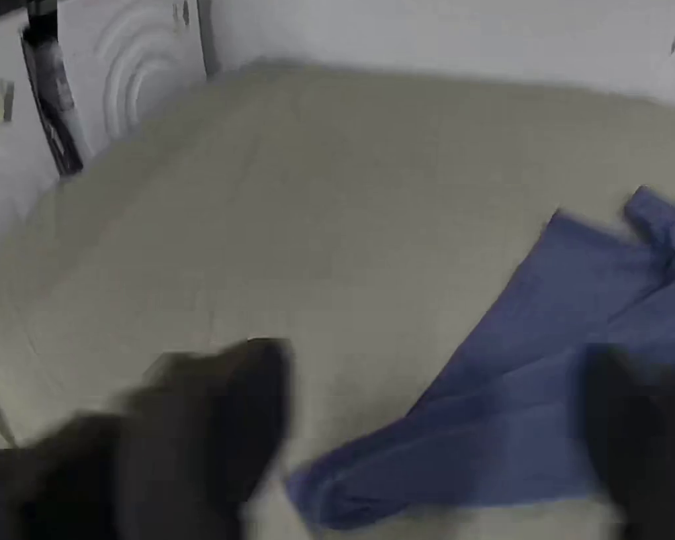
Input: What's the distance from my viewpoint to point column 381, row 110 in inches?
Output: 29.0 inches.
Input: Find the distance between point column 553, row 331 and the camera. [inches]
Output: 12.6 inches.
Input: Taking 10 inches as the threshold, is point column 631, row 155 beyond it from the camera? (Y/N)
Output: Y.
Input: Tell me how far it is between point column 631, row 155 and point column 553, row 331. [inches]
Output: 19.1 inches.
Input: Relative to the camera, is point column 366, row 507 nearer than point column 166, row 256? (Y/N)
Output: Y.
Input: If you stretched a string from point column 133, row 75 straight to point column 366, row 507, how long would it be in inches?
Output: 41.9 inches.
